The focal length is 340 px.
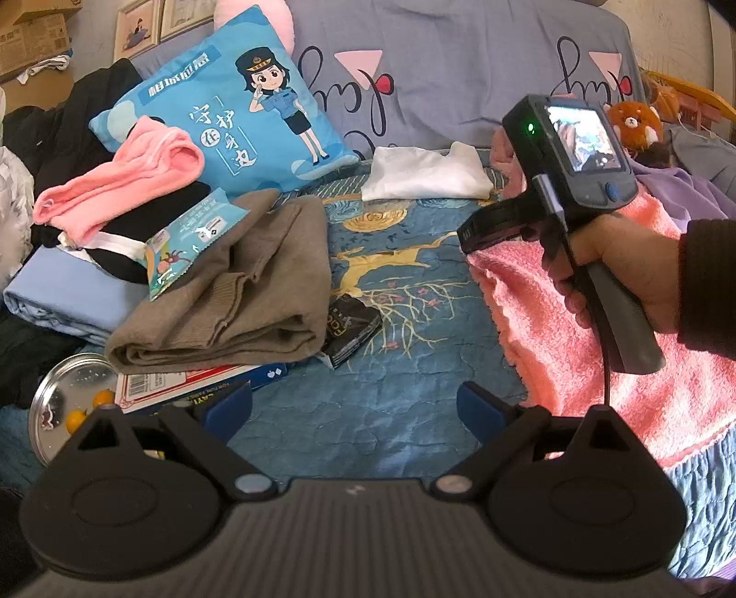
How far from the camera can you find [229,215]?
0.325 metres

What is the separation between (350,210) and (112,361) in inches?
15.44

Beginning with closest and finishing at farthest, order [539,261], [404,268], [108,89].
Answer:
[539,261], [404,268], [108,89]

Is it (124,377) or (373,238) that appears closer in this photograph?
(124,377)

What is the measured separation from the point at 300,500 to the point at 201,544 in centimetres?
2.0

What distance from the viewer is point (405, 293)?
0.339 meters

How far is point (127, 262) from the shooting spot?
1.161 feet

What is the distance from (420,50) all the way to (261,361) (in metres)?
0.672

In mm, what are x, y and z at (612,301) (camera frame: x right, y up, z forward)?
(161, -1, 167)

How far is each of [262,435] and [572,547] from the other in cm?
24.7

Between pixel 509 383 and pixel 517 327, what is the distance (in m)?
0.049

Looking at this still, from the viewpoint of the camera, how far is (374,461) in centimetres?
21.5

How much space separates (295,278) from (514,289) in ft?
0.674

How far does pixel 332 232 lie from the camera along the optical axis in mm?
472

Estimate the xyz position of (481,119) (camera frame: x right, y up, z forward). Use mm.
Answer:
(268, 378, 606)

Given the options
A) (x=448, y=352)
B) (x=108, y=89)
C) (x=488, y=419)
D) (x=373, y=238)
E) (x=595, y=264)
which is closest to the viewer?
(x=488, y=419)

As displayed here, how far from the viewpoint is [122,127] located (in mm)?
461

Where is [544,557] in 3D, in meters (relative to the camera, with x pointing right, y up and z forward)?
(0.030, -0.040, 0.036)

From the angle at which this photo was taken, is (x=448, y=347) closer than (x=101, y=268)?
Yes

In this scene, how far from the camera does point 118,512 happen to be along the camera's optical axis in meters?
0.042

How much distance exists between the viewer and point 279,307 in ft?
0.874

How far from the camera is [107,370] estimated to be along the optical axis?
1.018ft

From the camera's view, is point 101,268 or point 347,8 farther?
point 347,8
